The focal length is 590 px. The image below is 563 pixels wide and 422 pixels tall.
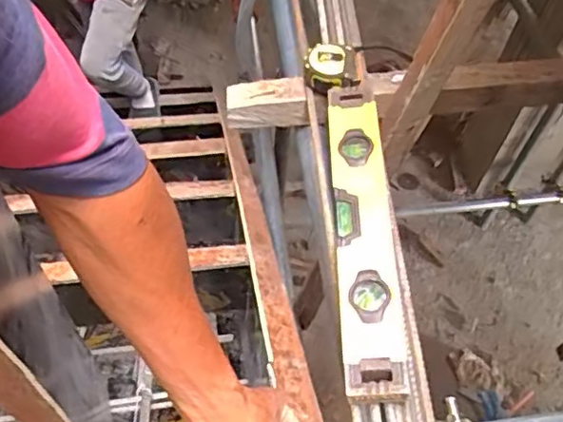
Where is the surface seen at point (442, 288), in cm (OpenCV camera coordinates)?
(68.2, 32.8, 250.8)

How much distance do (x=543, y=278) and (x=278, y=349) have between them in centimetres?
213.6

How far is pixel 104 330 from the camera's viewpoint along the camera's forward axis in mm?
1468

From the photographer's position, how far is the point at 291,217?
8.223ft

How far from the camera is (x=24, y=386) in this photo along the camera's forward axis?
1.918 ft

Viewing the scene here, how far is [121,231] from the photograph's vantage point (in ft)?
1.31

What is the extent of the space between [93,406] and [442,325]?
5.301 feet

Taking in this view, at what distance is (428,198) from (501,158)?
361mm

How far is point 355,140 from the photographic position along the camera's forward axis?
2.341 ft

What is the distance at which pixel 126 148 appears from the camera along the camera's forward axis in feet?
1.25

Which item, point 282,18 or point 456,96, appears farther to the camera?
point 282,18

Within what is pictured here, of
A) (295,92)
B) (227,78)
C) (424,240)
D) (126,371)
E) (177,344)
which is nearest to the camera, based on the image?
(177,344)

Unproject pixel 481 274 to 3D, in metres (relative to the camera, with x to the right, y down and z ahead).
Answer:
(0.836, 0.264, 2.477)

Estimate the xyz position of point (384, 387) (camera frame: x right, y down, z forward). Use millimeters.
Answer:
(95, 163, 548)

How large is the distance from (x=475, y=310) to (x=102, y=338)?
1569mm

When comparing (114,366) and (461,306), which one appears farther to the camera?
(461,306)

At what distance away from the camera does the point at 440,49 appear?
696 mm

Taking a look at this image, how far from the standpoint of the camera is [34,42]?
0.989 ft

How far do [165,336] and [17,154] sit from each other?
185mm

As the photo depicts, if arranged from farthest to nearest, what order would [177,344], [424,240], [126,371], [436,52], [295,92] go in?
[424,240] → [126,371] → [295,92] → [436,52] → [177,344]

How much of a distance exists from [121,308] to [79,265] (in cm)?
4.4

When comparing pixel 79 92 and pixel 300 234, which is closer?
pixel 79 92

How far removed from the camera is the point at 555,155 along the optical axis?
249.4cm
